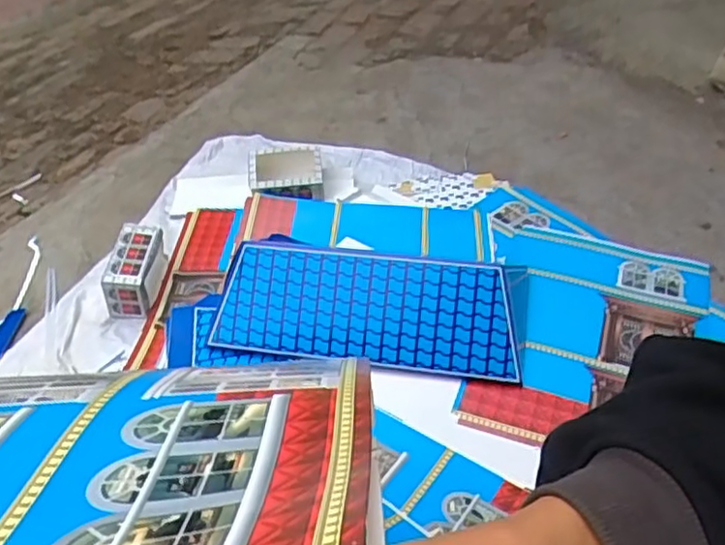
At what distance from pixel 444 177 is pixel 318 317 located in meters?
0.584

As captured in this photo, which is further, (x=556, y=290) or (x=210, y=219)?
(x=210, y=219)

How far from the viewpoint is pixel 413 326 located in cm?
105.8

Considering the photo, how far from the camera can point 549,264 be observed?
1252 millimetres

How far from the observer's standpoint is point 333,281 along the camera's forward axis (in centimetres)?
108.8

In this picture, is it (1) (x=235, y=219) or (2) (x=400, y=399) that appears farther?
(1) (x=235, y=219)

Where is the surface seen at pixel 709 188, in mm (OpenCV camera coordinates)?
(816, -198, 1530)

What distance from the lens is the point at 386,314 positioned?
1.069m

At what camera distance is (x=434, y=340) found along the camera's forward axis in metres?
1.049

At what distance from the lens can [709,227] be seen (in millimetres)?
1387

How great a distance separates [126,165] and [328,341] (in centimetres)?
86.2

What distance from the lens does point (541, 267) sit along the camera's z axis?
48.94 inches

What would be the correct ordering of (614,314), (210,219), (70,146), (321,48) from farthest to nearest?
1. (321,48)
2. (70,146)
3. (210,219)
4. (614,314)

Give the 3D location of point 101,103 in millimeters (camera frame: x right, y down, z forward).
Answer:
(-747, -484, 1859)

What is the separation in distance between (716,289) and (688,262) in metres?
0.085

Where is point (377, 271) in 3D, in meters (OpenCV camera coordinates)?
(0.026, -0.002, 1.079)

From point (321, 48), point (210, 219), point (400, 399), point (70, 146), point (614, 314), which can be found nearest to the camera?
point (400, 399)

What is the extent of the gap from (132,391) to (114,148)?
1.355 meters

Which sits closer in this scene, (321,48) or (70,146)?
(70,146)

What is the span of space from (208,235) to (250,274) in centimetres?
27.6

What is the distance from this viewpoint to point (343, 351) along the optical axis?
1077 mm

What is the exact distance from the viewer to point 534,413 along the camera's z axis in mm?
995

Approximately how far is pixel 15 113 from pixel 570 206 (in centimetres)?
166.1
